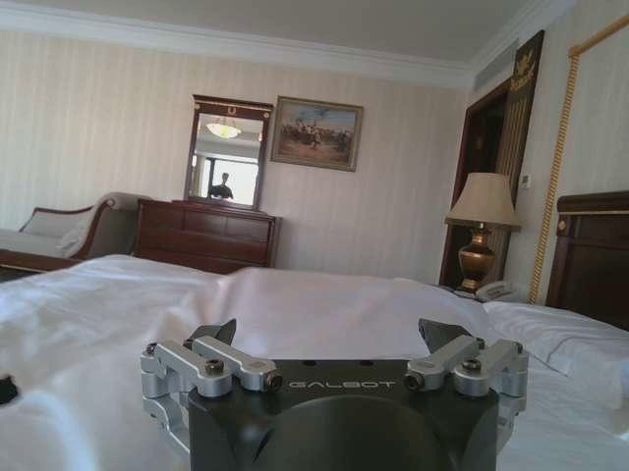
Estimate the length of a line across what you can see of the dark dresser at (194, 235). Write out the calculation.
Real size ≈ 114.7 cm
Edge pixels: (138, 227), (275, 247)
Apparent size = √((275 − 138)² + (247 − 227)²) = 138 px
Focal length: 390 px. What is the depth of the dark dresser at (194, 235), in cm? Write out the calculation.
Depth = focal length × real size / apparent size = 390 × 114.7 / 138 = 324.2 cm
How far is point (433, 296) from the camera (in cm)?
67.1
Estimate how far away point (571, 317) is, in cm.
142.2
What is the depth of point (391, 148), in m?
3.57
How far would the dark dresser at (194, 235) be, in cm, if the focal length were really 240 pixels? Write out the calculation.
Depth = focal length × real size / apparent size = 240 × 114.7 / 138 = 199.5 cm
